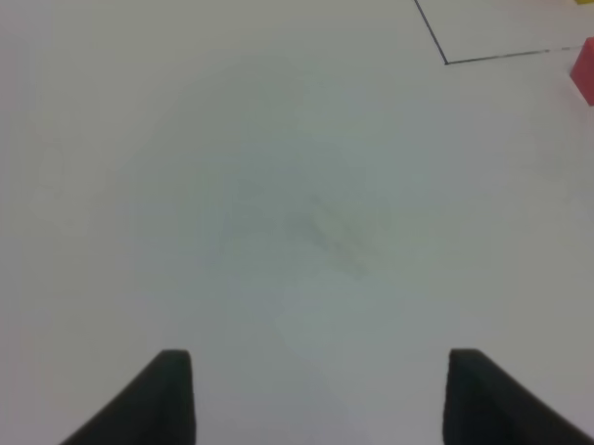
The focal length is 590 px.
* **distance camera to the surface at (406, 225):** 42 centimeters
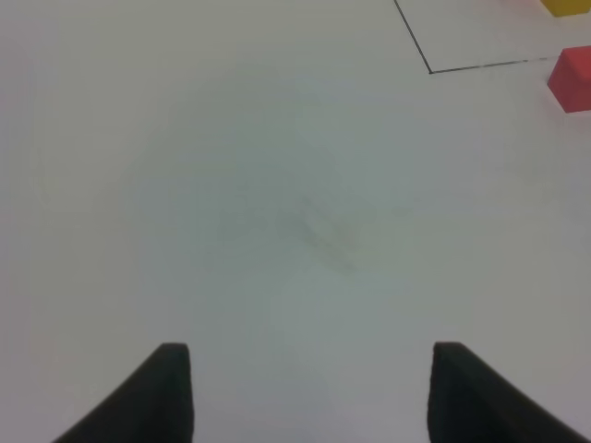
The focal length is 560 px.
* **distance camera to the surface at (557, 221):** 43 centimeters
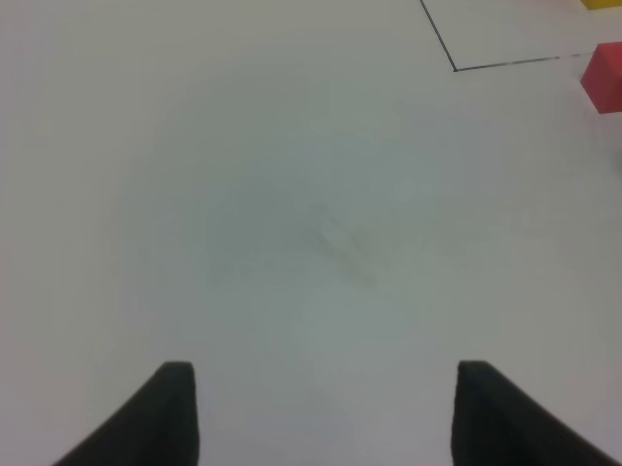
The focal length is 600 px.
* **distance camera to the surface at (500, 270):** 40 centimeters
